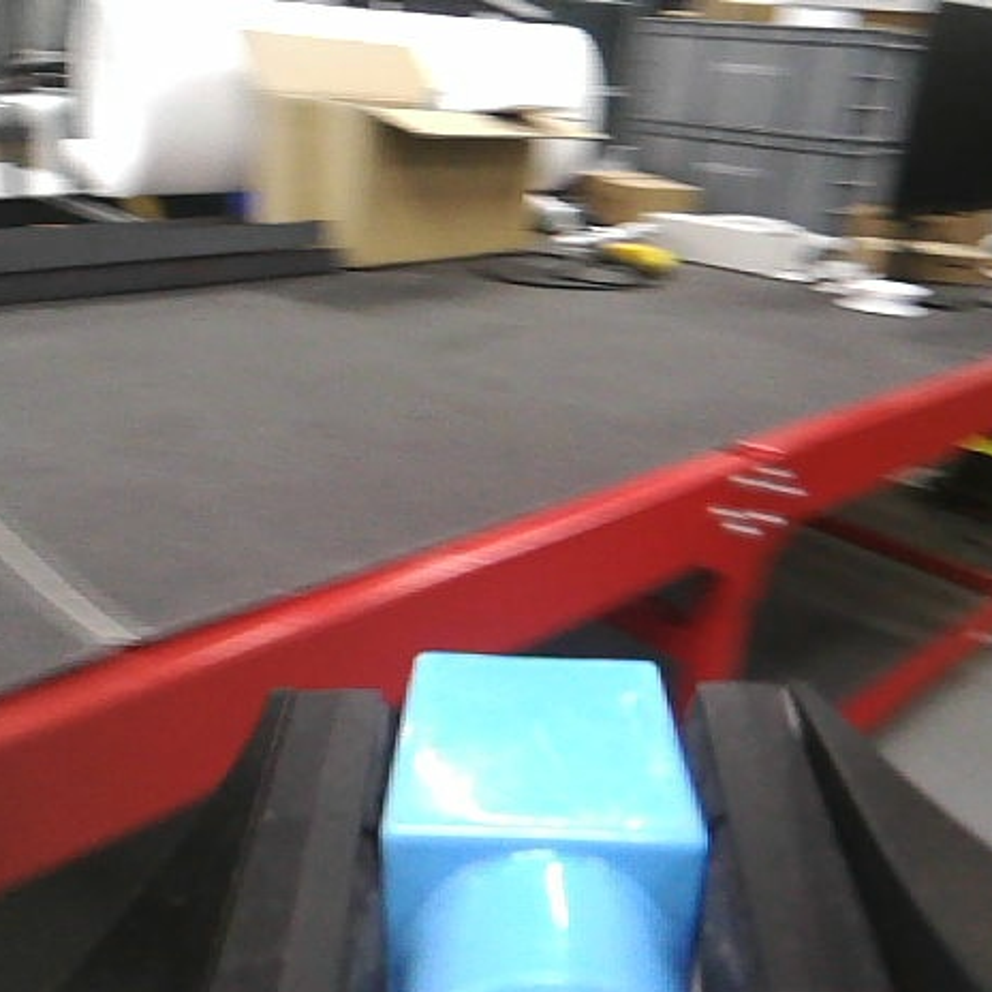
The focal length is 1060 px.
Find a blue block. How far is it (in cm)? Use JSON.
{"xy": [539, 779], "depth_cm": 10.2}
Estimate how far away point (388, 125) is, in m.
1.613
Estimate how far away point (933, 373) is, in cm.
137.8
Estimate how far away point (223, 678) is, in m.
0.672
